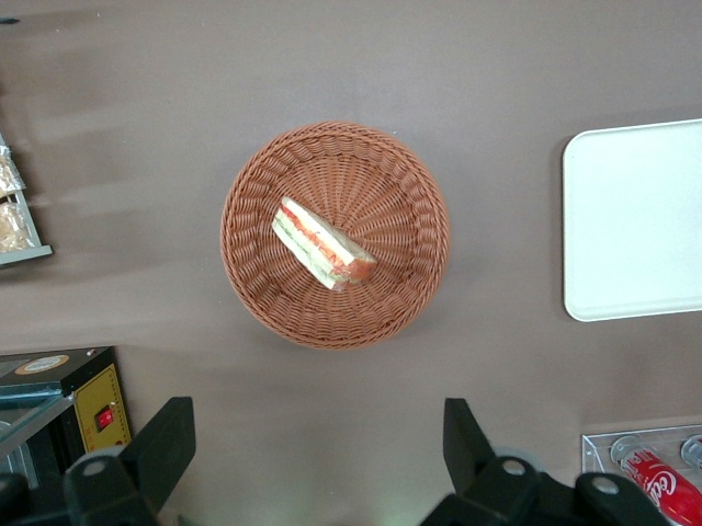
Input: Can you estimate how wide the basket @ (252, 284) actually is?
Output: ~0.291 meters
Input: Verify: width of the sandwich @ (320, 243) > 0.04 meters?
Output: yes
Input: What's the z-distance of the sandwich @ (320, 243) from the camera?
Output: ~0.498 meters
